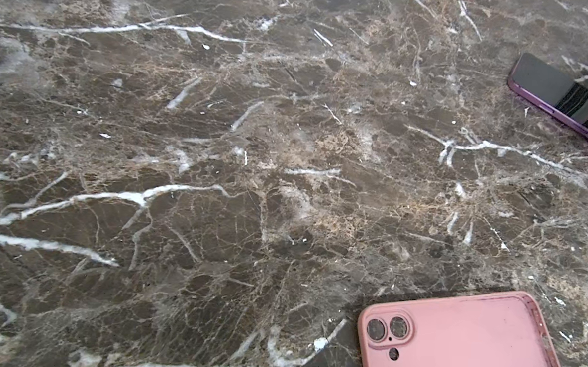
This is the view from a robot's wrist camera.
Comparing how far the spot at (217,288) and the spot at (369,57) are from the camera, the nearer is the spot at (217,288).
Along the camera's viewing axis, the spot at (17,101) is 27cm out.
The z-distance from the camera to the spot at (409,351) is 22cm.
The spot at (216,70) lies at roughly 32cm from the camera.
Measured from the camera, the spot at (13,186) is 24cm away.
